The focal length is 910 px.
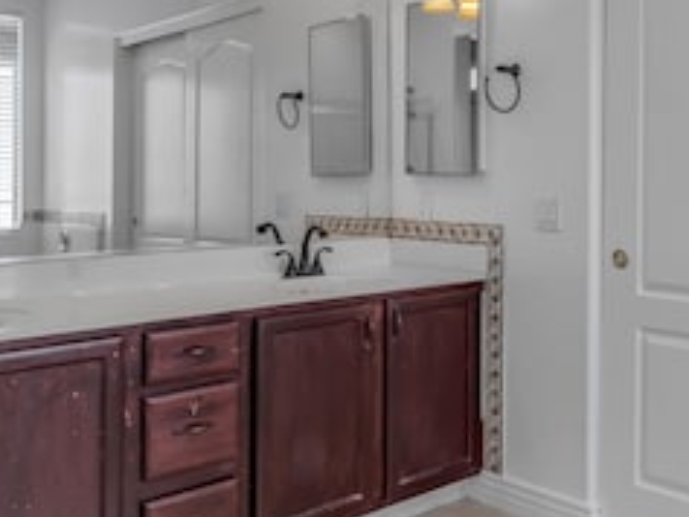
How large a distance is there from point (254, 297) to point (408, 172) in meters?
0.98

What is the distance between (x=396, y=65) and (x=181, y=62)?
0.86m

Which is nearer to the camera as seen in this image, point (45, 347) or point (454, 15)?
point (45, 347)

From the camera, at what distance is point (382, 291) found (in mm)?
3159

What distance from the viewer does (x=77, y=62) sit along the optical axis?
3072mm

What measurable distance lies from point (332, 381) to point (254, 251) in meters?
0.68

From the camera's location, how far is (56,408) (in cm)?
258

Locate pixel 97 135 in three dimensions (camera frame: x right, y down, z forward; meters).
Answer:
(-0.75, -0.41, 3.12)

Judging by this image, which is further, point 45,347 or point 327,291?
point 327,291

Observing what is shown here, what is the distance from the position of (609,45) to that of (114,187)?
168 cm

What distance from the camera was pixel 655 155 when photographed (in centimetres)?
279

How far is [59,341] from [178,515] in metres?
0.62

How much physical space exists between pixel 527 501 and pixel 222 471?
1.12 metres

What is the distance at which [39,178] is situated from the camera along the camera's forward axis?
3.06m

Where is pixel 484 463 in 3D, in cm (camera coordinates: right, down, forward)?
(54, 76, 348)

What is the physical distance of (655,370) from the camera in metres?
2.88

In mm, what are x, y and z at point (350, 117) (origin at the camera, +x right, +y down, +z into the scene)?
(36, -564, 3677)

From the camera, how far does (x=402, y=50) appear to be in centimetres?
364

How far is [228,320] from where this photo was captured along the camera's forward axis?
2844 mm

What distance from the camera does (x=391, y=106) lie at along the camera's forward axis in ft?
12.2
